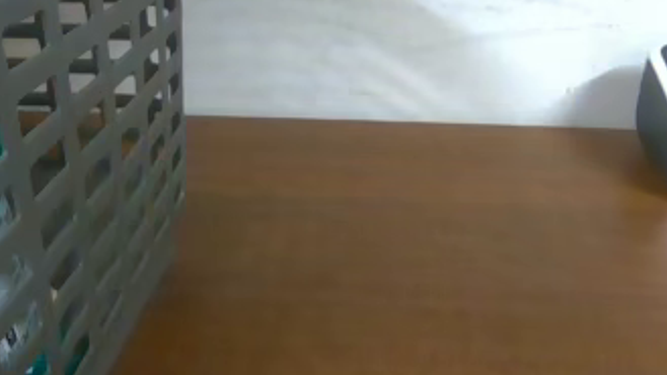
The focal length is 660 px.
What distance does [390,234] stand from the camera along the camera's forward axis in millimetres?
455

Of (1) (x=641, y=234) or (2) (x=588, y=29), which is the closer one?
(1) (x=641, y=234)

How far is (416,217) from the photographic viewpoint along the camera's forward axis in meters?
0.47

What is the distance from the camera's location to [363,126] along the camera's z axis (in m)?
0.61

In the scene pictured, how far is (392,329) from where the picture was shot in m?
0.37

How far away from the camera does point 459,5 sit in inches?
23.02

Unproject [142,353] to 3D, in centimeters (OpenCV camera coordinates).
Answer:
(-10.2, 9.0, 35.5)

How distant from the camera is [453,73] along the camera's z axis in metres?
0.62

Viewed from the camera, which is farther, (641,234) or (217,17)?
(217,17)

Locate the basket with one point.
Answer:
[5, 142]

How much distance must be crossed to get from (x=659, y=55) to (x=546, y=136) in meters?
0.11

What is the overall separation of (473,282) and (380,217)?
95 mm

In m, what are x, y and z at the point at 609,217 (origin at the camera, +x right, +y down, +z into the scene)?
(0.199, 0.022, 0.469)

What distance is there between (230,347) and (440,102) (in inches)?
14.08

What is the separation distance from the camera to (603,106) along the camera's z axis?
2.011ft

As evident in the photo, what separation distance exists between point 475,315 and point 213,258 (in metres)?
0.17

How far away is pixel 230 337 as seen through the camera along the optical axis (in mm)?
365

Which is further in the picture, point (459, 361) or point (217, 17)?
point (217, 17)
